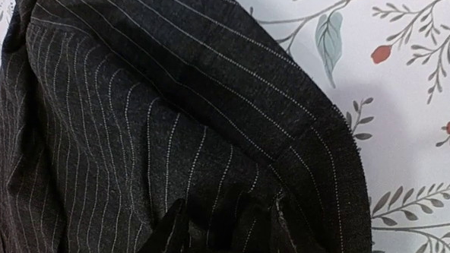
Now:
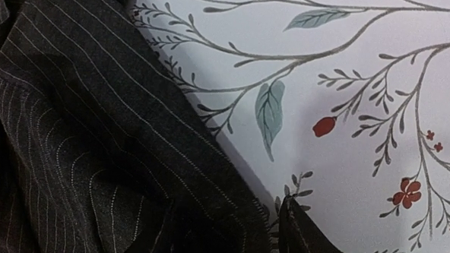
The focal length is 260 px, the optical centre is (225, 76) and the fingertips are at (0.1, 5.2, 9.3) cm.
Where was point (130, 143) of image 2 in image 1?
[186, 73]
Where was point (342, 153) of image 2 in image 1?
[399, 80]
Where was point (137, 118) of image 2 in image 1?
[197, 43]
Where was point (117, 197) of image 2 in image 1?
[180, 122]
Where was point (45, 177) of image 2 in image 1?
[83, 123]
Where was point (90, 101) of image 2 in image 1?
[142, 36]
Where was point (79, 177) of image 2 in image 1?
[136, 104]
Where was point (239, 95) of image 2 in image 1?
[299, 25]
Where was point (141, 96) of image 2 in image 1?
[202, 23]
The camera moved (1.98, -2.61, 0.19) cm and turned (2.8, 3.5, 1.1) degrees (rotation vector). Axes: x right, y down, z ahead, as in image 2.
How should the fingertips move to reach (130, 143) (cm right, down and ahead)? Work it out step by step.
In image 1: (186, 73)
Lens distortion: too large to triangulate
Depth by eye ≈ 11.4 cm
Right of the camera ≈ -4.5 cm
Down from the camera ≈ 3.2 cm
Offset = (right, down, depth) - fingertips = (-4.5, 3.2, 11.4) - (0.1, 5.2, 9.3) = (-4.6, -2.0, 2.1) cm
Between the fingers? no
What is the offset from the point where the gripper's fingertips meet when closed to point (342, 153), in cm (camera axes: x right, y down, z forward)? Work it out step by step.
In image 1: (399, 80)
Lens distortion: too large to triangulate
Depth by eye ≈ 9.3 cm
Right of the camera ≈ 4.7 cm
Down from the camera ≈ 3.1 cm
Offset = (right, down, depth) - fingertips = (4.7, 3.1, 9.3) - (0.1, 5.2, 9.3) = (4.6, -2.1, 0.0) cm
Between the fingers? maybe
